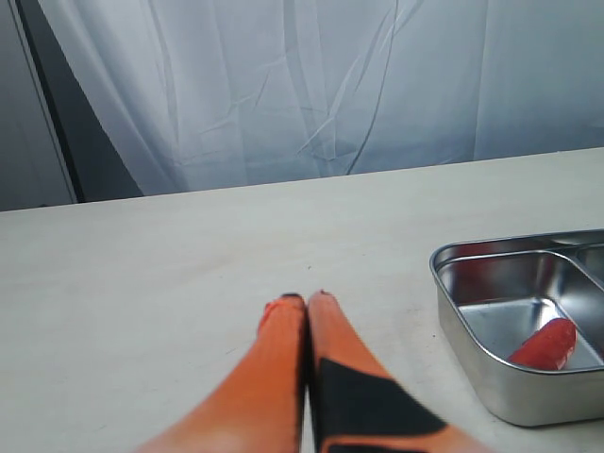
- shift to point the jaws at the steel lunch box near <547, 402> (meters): right: 0.154, down: 0.149
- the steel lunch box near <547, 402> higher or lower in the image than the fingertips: lower
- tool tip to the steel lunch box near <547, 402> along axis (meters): 0.133
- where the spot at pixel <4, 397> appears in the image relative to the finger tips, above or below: below
